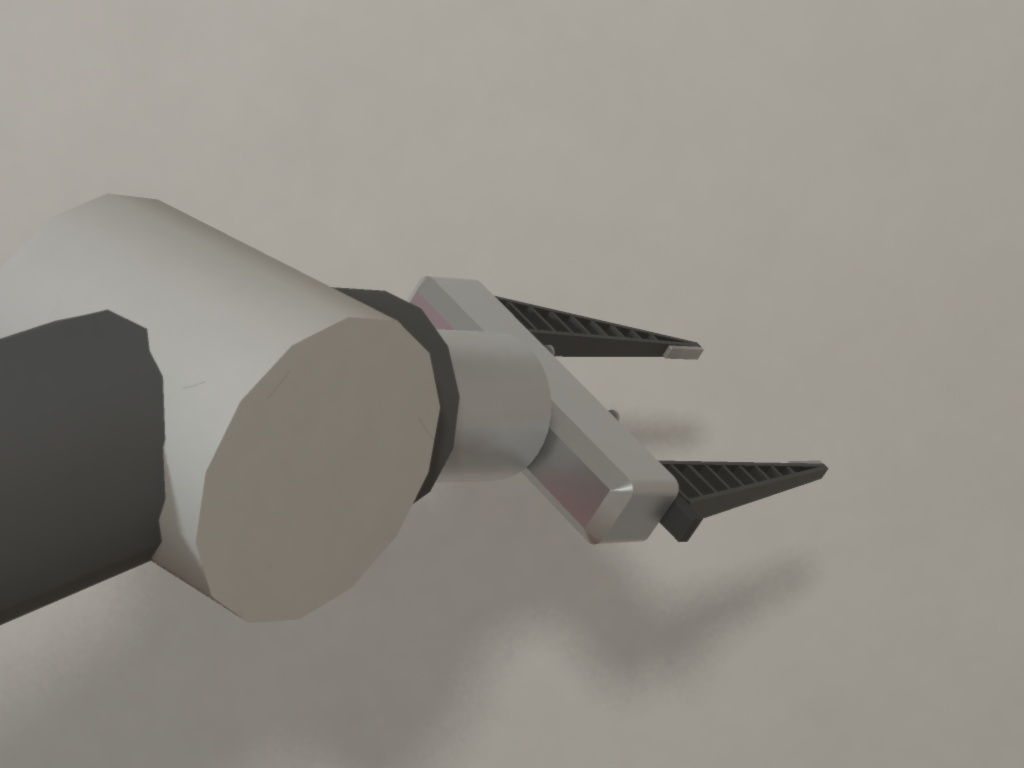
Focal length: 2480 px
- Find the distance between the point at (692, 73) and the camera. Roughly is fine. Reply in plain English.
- The point at (692, 73) sits about 1023 mm away.
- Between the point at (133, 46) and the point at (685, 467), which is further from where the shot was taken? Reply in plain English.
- The point at (133, 46) is deeper.
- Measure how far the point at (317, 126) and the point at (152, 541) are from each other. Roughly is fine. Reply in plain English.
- About 411 mm apart.
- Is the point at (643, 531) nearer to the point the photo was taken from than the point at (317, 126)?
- yes
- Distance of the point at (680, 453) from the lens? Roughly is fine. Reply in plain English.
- Depth: 1122 mm.
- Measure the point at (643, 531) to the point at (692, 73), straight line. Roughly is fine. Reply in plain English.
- They're about 301 mm apart.
